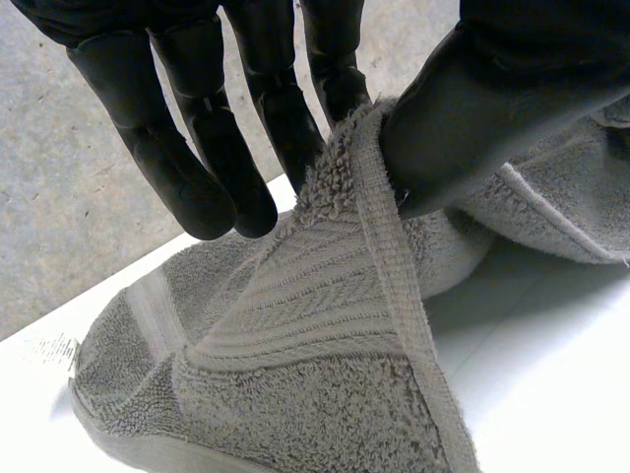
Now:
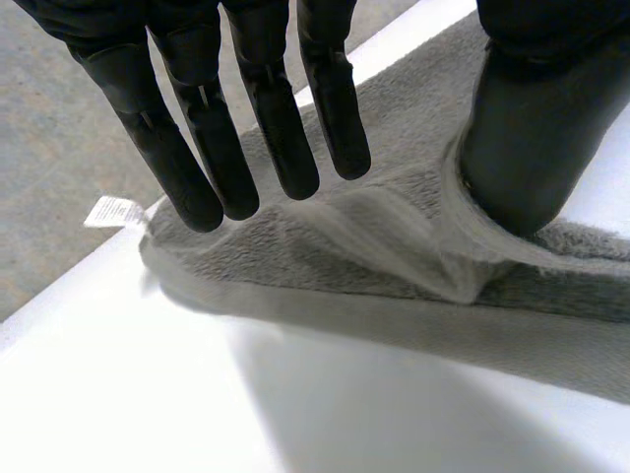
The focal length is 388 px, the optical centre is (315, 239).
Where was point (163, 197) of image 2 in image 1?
[110, 278]
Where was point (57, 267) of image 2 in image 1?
out of view
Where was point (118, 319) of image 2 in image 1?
[35, 422]
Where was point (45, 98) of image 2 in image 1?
[2, 173]
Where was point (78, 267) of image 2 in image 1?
[0, 346]
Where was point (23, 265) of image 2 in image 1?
out of view
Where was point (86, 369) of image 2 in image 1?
out of view
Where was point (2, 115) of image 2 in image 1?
out of view
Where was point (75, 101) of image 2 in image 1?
[34, 178]
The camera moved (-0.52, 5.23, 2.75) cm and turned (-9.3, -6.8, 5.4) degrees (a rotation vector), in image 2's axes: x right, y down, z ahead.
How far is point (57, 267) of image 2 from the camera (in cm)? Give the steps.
Same point in image 1: out of view, so can't triangulate
Depth ≈ 56.6 cm
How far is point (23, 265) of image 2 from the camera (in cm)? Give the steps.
Same point in image 1: out of view, so can't triangulate
Depth ≈ 54.6 cm
